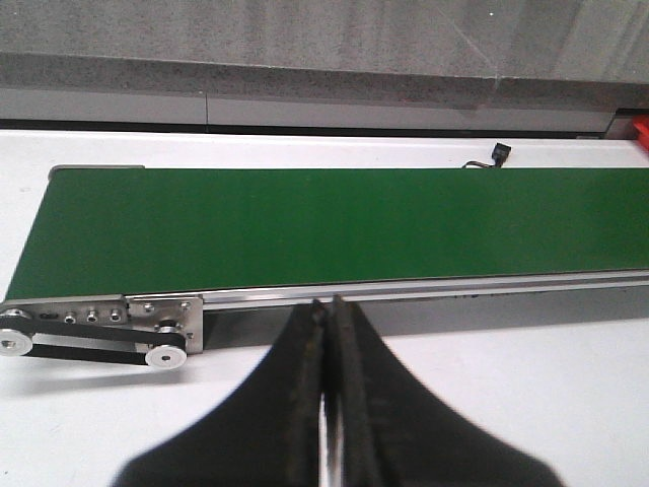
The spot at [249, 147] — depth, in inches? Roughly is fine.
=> 25 inches, roughly.
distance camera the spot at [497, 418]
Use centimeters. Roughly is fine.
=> Close to 39 centimeters.
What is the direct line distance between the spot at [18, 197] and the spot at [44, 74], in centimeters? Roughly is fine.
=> Best guess: 15 centimeters.
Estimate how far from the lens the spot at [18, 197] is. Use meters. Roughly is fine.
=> Approximately 0.51 meters.
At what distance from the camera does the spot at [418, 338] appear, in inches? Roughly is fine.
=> Roughly 17 inches from the viewpoint.
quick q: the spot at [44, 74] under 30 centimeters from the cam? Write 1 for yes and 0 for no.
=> 0
